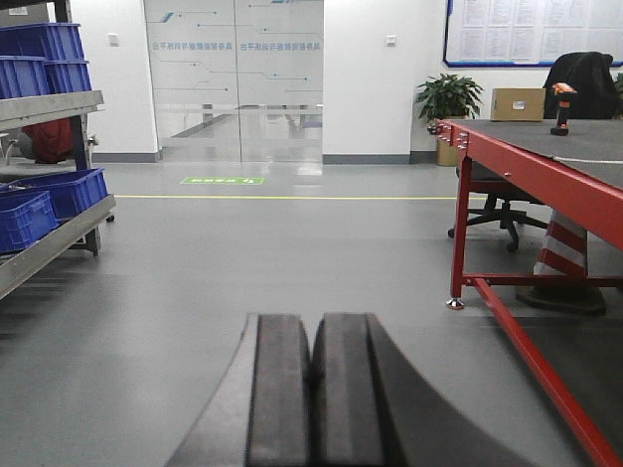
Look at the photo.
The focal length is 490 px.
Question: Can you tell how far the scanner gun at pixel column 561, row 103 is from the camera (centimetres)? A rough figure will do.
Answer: 176 centimetres

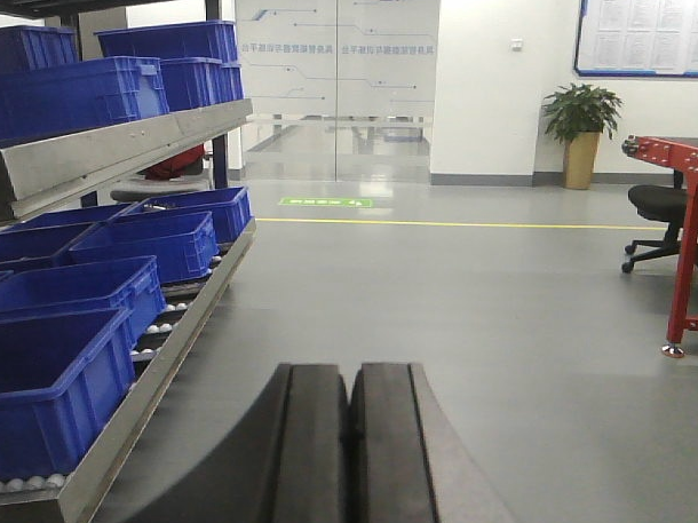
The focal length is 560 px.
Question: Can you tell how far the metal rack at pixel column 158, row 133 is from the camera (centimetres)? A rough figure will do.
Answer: 135 centimetres

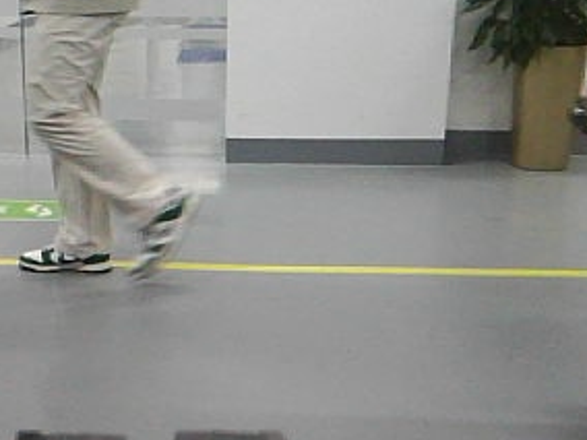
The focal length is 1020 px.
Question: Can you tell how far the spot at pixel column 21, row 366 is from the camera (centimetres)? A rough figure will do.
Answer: 232 centimetres

